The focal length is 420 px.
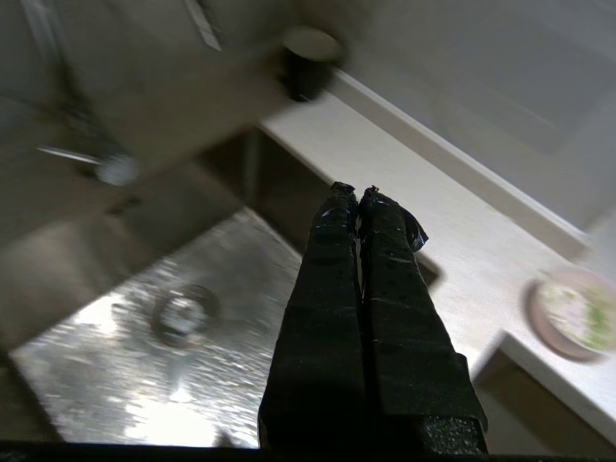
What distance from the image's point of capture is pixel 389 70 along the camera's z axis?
67.8 centimetres

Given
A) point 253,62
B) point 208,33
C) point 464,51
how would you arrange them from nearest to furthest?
point 208,33
point 464,51
point 253,62

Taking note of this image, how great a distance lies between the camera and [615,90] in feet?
1.575

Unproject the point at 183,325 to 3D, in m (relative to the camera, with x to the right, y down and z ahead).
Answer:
(-0.207, 0.158, 0.696)

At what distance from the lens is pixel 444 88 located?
0.627 metres

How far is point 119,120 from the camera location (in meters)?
0.627

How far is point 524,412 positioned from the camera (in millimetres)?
586

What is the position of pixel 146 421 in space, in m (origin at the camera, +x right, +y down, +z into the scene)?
(-0.235, 0.278, 0.604)

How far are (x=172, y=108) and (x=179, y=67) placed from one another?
2.52 inches

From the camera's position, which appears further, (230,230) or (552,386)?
(230,230)

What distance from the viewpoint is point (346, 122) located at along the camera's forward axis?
73.6cm

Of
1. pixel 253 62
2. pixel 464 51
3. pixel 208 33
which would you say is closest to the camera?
pixel 208 33

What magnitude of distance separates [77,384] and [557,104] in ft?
2.528

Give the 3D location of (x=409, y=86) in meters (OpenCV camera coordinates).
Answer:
(0.160, -0.229, 0.666)

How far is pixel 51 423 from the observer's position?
575 mm

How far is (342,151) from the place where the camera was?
691 mm

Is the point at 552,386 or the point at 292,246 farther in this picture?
the point at 292,246

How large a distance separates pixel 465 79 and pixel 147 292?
60.8 centimetres

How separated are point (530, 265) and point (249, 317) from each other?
44.9cm

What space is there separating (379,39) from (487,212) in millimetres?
321

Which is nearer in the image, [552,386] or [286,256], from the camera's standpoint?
[552,386]

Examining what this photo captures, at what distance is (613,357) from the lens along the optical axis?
1.730 ft

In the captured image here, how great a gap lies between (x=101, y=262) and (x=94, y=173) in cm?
15.9
